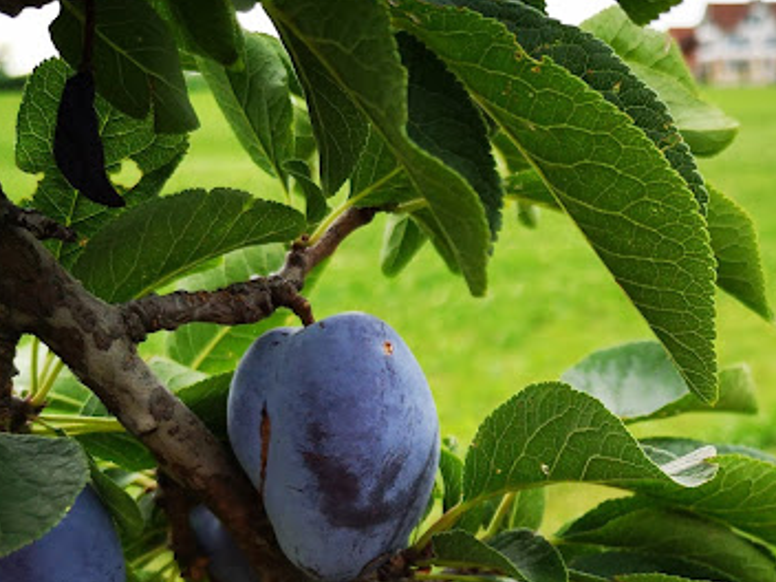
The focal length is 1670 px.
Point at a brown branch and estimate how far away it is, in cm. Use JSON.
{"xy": [91, 345], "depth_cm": 28.8}
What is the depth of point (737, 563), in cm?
34.7
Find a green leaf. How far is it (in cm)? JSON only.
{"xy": [591, 175], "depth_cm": 25.3}
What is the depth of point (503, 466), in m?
0.328
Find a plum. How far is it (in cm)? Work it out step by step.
Pixel: (336, 439)
Opposite edges: (316, 322), (356, 576)
Span in the image = sqrt((356 - 316)**2 + (576 - 322)**2) = 257 px
True span ~ 4.7 cm
Distance = focal length * true span / span in the image = 1670 * 4.7 / 257 = 30.5 cm
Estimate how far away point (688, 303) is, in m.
0.266
